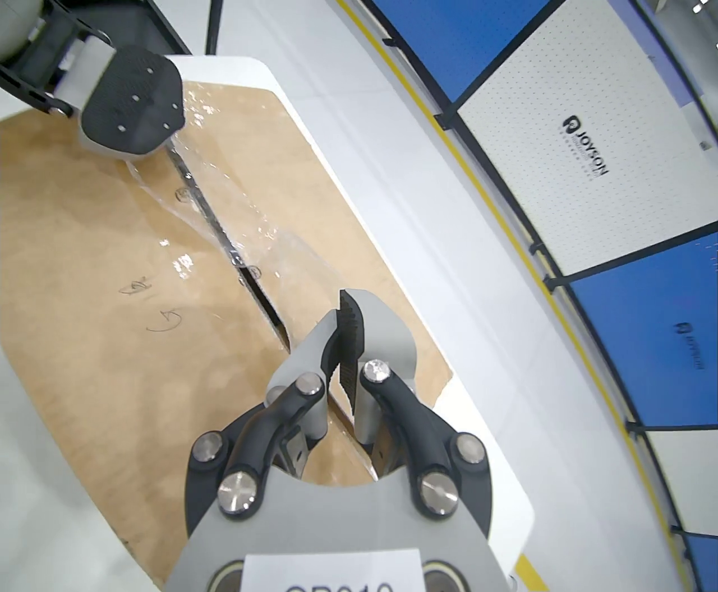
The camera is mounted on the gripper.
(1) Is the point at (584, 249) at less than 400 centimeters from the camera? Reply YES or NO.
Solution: YES
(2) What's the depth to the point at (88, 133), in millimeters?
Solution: 129 millimeters
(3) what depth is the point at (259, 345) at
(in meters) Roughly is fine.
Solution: 0.16 meters
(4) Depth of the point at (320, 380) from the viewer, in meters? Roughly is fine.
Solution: 0.08 meters
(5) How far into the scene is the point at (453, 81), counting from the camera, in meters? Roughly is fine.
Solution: 1.73 meters
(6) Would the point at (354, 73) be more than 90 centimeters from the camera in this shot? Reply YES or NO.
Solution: YES
